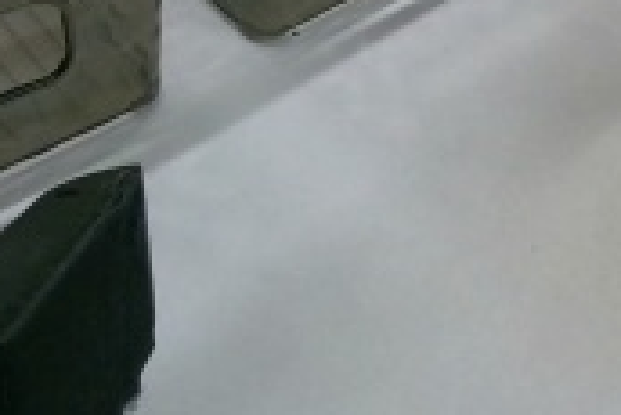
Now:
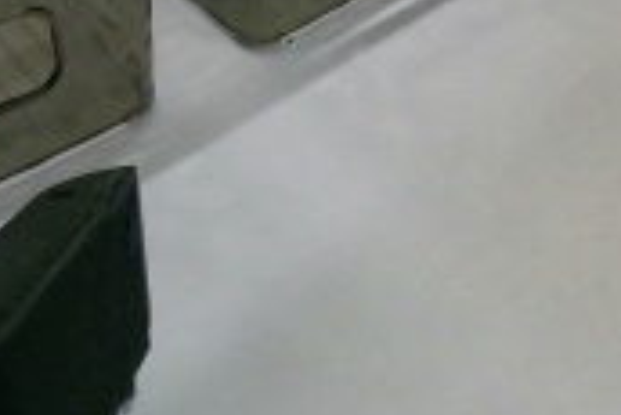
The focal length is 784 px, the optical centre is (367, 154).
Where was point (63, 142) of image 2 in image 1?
[69, 130]
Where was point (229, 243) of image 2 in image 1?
[233, 234]
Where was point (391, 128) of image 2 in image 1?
[395, 123]
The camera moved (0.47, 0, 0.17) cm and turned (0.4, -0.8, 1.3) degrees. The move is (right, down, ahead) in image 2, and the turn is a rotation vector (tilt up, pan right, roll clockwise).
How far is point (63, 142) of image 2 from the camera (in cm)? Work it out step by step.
Match in image 1: (69, 130)
Lens distortion: small
Corrected for the turn = (69, 130) rotated by (-0.4, 0.8, -1.3) degrees = (81, 142)
Disparity in x = 81 - 63 = 18 px
Pixels from centre = 81 - 367 = -286 px
Depth = (focal length * move right - pixels from centre * move ahead) / disparity = (784 * 0.47 - (-286) * 0.17) / 18 = (368.48 - (-48.62)) / 18 = 417.1 / 18 = 23.2 cm
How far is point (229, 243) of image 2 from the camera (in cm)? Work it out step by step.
Match in image 1: (233, 234)
Lens distortion: small
Corrected for the turn = (233, 234) rotated by (-0.4, 0.8, -1.3) degrees = (246, 242)
Disparity in x = 246 - 229 = 17 px
Pixels from centre = 246 - 367 = -121 px
Depth = (focal length * move right - pixels from centre * move ahead) / disparity = (784 * 0.47 - (-121) * 0.17) / 17 = (368.48 - (-20.57)) / 17 = 389.05 / 17 = 22.9 cm
